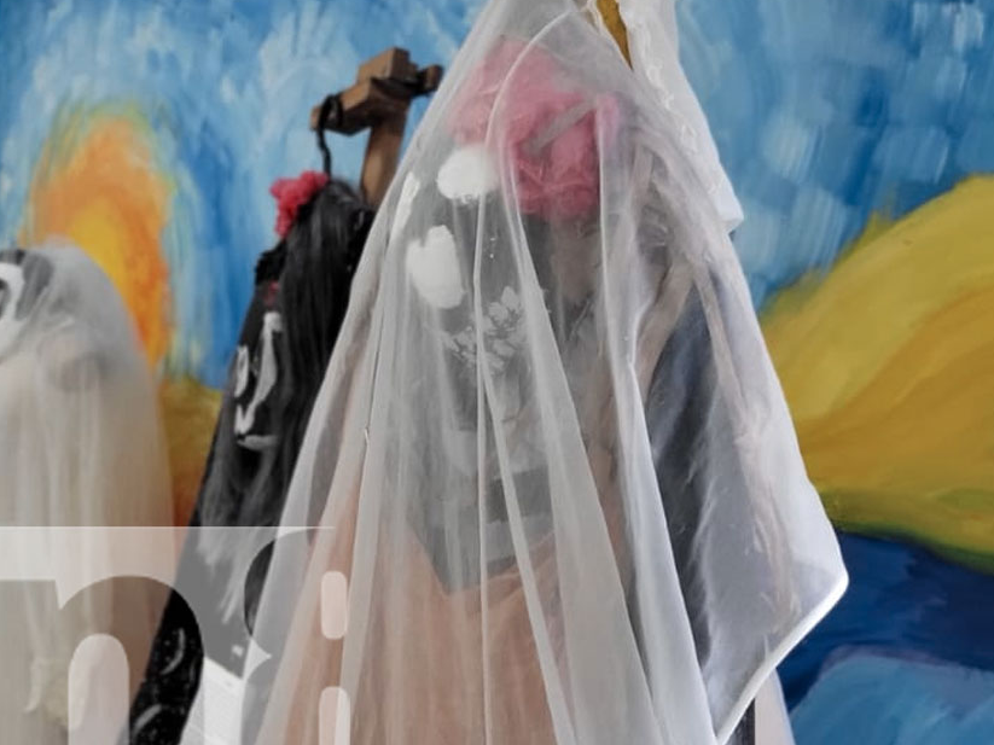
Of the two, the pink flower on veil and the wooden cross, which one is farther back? The wooden cross.
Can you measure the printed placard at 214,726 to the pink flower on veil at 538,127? Approx. 0.79 metres.
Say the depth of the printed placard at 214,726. Approx. 2.16 metres.
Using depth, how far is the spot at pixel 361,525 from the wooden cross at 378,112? Approx. 0.63 metres.
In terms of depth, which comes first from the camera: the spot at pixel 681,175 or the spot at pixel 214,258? The spot at pixel 681,175.
